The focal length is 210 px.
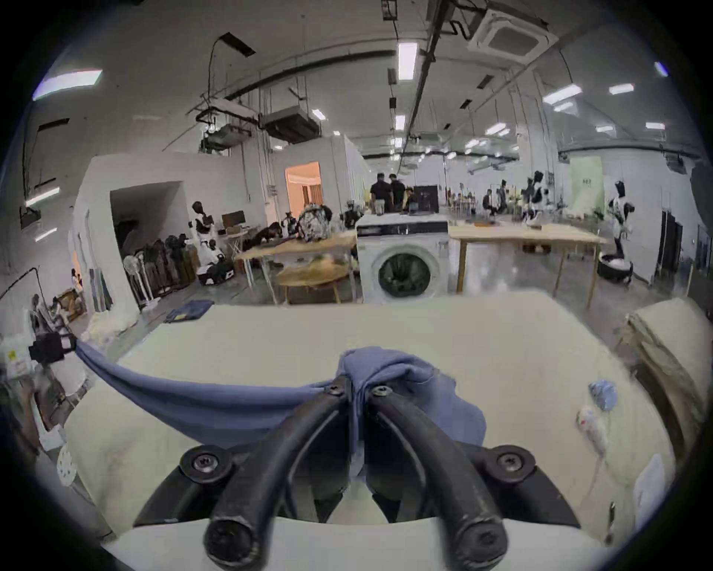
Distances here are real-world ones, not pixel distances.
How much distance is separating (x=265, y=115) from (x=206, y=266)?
12.857ft

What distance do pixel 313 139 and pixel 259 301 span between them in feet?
17.494

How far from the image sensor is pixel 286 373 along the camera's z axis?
562 mm

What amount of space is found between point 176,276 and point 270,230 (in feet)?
9.176

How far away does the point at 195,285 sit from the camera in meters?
3.575

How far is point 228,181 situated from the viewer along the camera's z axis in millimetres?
4815

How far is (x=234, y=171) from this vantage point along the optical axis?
499.5cm

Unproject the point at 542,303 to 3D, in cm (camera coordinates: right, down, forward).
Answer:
(79.8, 7.5, 67.1)

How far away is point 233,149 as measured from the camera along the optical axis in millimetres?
4848

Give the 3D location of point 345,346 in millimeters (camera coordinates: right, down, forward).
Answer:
(-33, 194, 660)

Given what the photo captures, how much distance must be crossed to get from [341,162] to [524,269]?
17.689 feet

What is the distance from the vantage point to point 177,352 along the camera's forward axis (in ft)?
2.093

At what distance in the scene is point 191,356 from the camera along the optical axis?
2.042 ft

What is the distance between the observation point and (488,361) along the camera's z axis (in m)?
0.487

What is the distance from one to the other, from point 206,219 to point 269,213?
2820mm

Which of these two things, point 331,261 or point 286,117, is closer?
point 331,261

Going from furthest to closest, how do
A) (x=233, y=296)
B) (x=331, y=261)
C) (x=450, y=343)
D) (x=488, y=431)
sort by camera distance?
(x=233, y=296) → (x=331, y=261) → (x=450, y=343) → (x=488, y=431)

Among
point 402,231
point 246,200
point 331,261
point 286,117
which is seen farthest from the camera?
point 246,200

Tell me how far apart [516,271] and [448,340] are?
291.7 centimetres

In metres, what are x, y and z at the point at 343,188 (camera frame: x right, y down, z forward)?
(-0.366, -2.852, 5.776)

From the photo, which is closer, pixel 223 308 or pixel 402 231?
pixel 223 308

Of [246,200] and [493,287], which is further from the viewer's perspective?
[246,200]

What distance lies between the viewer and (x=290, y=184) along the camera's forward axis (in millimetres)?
5952
